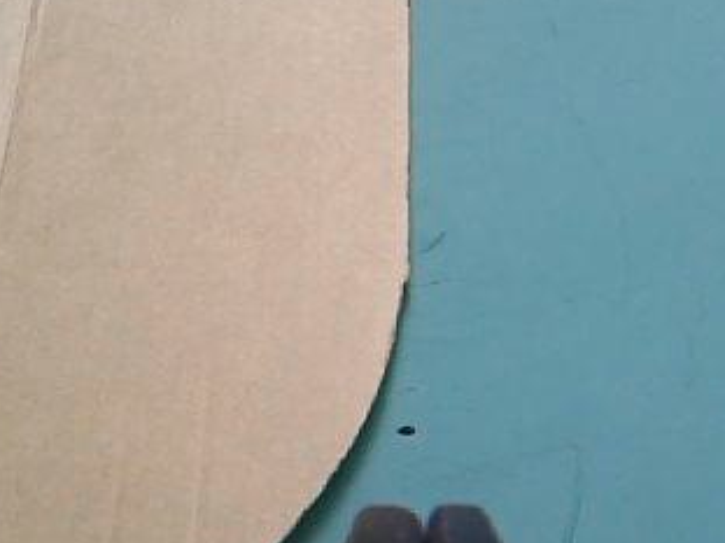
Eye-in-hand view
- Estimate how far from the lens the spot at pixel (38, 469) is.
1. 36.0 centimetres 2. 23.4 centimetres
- 2
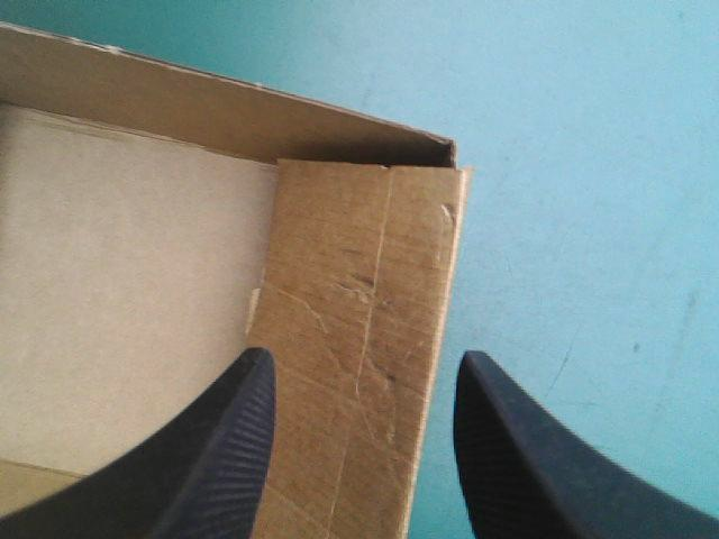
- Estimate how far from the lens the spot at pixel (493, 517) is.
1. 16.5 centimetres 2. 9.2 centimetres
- 2
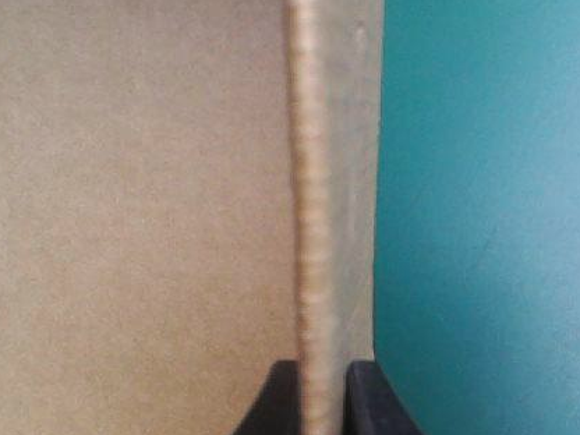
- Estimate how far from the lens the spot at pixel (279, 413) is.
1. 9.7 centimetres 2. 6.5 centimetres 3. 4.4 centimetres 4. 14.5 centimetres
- 1
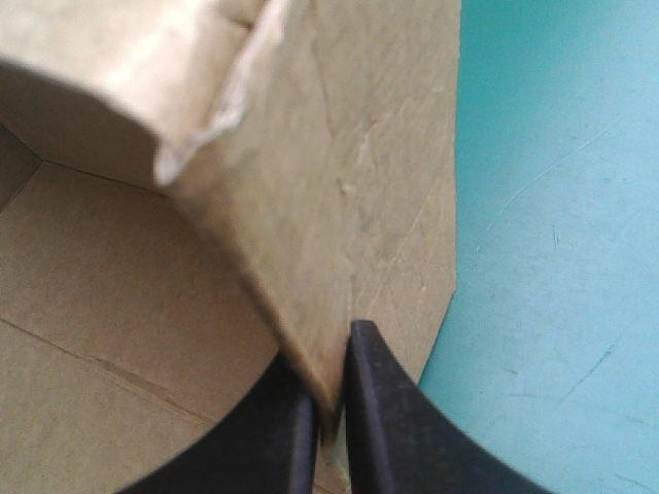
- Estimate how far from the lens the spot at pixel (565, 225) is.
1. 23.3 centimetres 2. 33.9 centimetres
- 1
